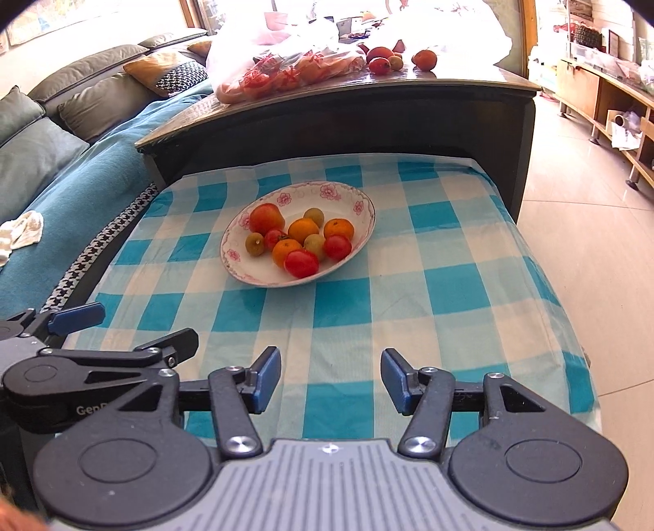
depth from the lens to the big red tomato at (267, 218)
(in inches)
The depth is 13.7 in.

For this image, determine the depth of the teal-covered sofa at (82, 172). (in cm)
It's about 40.1 cm away.

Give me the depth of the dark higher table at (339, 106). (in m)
Somewhere near 0.369 m.

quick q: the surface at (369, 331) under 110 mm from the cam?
No.

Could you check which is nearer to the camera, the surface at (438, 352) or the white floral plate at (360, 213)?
Should be the surface at (438, 352).

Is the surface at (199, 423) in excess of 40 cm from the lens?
No.

